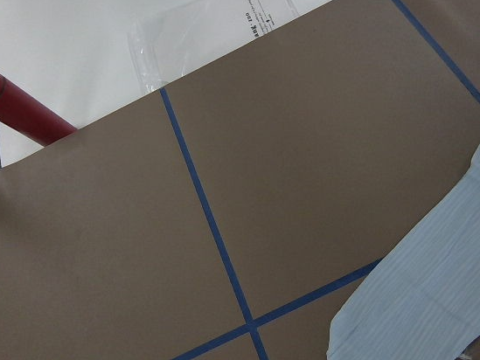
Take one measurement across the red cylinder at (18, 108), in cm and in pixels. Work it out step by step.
Physical span ≈ 5.5 cm
Endpoints: (8, 124), (28, 94)
Apparent span = √((28 − 8)² + (124 − 94)²) = 36 px
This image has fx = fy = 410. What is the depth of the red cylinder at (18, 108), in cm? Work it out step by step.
Distance from the camera = focal length × physical span ÷ apparent span = 410 × 5.5 ÷ 36 = 62.6 cm
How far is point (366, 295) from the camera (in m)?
0.49
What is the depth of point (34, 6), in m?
1.00
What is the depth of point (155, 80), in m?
0.83
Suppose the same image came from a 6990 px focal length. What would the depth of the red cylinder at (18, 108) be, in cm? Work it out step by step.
Distance from the camera = focal length × physical span ÷ apparent span = 6990 × 5.5 ÷ 36 = 1067.9 cm
